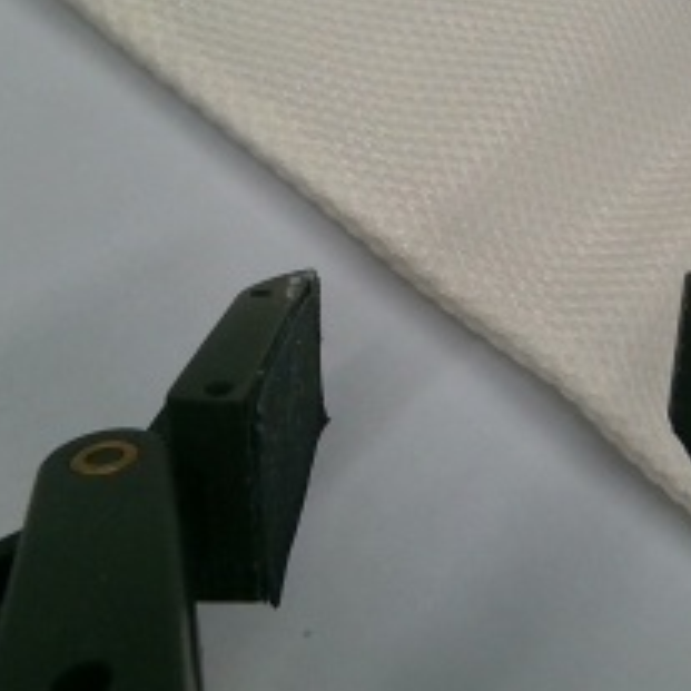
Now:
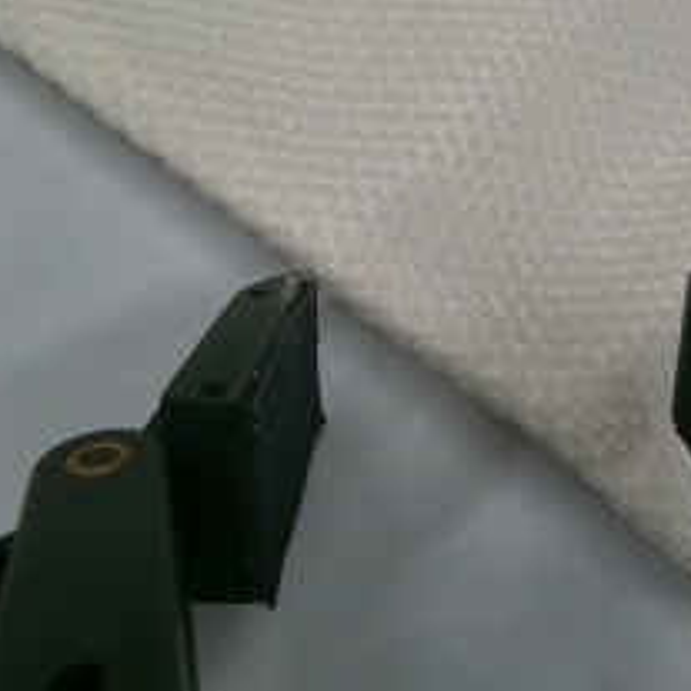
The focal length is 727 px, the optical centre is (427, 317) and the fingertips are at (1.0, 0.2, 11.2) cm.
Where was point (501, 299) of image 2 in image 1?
[524, 280]
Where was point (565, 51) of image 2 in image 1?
[566, 101]
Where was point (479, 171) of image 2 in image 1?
[504, 187]
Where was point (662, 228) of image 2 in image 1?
[639, 236]
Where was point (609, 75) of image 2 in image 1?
[599, 120]
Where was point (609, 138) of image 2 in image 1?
[599, 168]
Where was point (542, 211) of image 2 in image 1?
[551, 219]
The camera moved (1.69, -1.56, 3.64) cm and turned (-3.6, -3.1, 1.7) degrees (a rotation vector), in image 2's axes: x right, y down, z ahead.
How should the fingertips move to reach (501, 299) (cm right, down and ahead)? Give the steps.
Match in image 1: (524, 280)
Lens distortion: small
Corrected for the turn = (524, 280) rotated by (3.6, 3.1, -1.7) degrees = (563, 230)
Parallax in y = 230 - 299 = -69 px
Pixels from centre = 230 - 317 = -87 px
Depth = (focal length * move down - pixels from centre * move ahead) / parallax = (727 * (-1.56) - (-87) * 3.64) / (-69) = (-1134.12 - (-316.68)) / (-69) = -817.44 / (-69) = 11.8 cm
Right of the camera = (x - centre x) * depth / focal length = (501 - 427) * 11.8 / 727 = 1.2 cm
Down from the camera = (y - centre y) * depth / focal length = (299 - 317) * 11.8 / 727 = -0.3 cm
Offset = (right, down, depth) - fingertips = (1.2, -0.3, 11.8) - (1.0, 0.2, 11.2) = (0.2, -0.5, 0.6) cm
Between the fingers? maybe
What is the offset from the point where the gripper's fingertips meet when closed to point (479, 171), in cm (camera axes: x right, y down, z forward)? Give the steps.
Match in image 1: (504, 187)
Lens distortion: small
Corrected for the turn = (504, 187) rotated by (3.6, 3.1, -1.7) degrees = (541, 135)
Parallax in x = 541 - 479 = 62 px
Pixels from centre = 541 - 427 = 114 px
Depth = (focal length * move right - pixels from centre * move ahead) / parallax = (727 * 1.69 - 114 * 3.64) / 62 = (1228.63 - 414.96) / 62 = 813.67 / 62 = 13.1 cm
Right of the camera = (x - centre x) * depth / focal length = (479 - 427) * 13.1 / 727 = 0.9 cm
Down from the camera = (y - centre y) * depth / focal length = (171 - 317) * 13.1 / 727 = -2.6 cm
Offset = (right, down, depth) - fingertips = (0.9, -2.6, 13.1) - (1.0, 0.2, 11.2) = (-0.1, -2.8, 1.9) cm
Between the fingers? no
